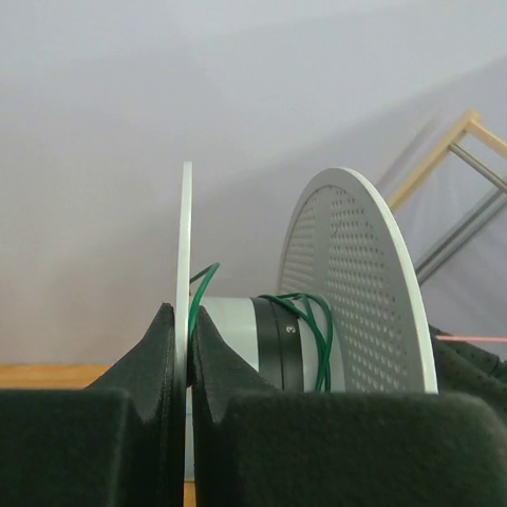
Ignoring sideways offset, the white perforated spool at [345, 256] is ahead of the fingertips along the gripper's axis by 3.2 centimetres.
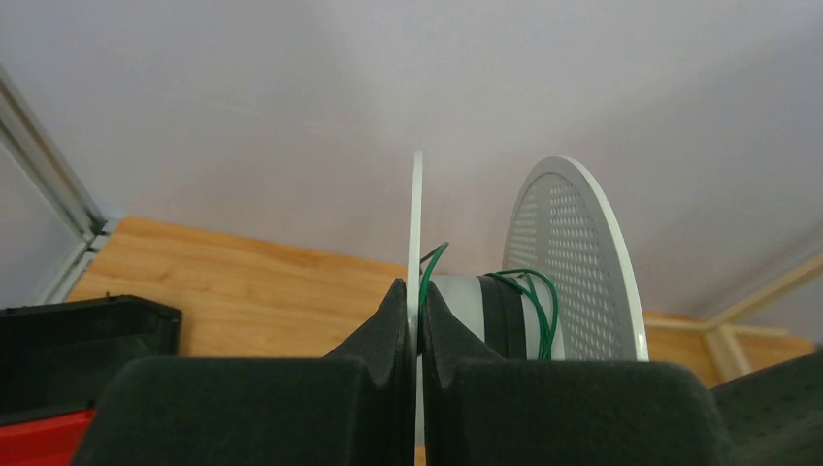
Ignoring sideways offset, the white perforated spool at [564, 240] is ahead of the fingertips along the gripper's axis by 3.1 centimetres.
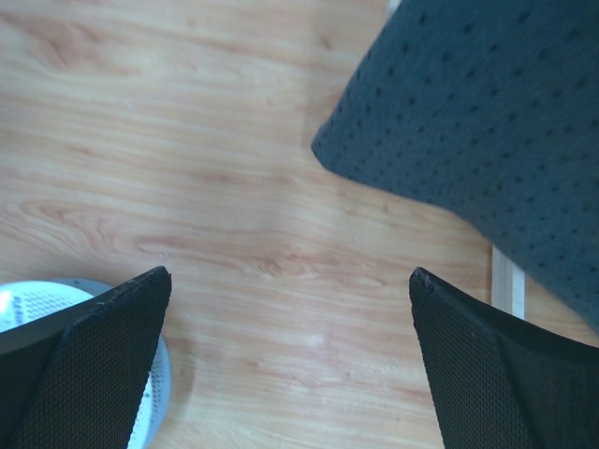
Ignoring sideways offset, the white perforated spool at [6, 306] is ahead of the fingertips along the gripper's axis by 7.8 centimetres.
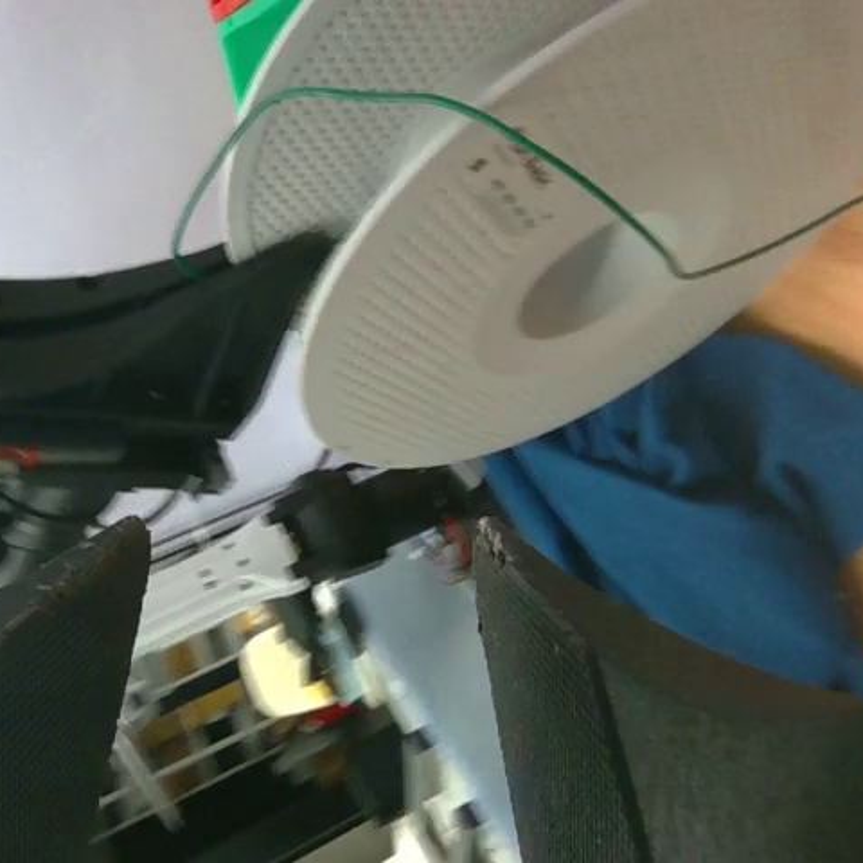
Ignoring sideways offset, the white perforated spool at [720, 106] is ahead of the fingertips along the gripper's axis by 9.9 centimetres.
